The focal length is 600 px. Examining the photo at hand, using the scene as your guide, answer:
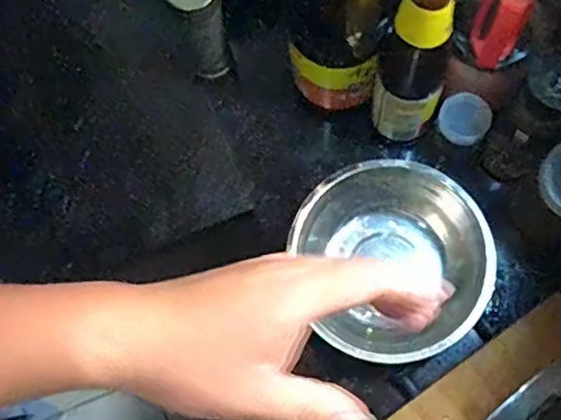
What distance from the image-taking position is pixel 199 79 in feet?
2.337

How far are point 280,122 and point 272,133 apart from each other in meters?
0.016

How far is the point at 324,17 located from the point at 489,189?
26.3 cm

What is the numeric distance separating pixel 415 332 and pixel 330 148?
0.771ft

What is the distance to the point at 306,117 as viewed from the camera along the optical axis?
28.18 inches

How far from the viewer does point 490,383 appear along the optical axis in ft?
1.982

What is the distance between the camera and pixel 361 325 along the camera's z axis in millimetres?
648

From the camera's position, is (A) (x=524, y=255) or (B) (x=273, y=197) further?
(B) (x=273, y=197)

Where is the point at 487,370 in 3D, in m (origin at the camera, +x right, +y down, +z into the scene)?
(0.223, 0.172, 0.610)

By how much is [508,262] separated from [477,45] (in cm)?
24.6

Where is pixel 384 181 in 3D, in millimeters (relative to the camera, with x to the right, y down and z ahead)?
(116, -29, 653)

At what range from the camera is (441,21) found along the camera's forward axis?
51.8cm

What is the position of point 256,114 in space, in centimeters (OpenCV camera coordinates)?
(-2.4, -10.9, 72.9)

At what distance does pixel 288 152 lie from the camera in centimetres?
72.6

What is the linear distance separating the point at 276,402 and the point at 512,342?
0.420 meters

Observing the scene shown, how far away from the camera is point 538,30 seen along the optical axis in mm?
586

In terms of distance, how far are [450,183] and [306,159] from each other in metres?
0.176

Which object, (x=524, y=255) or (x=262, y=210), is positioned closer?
(x=524, y=255)

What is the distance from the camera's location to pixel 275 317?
278mm

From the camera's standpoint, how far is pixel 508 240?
0.673m
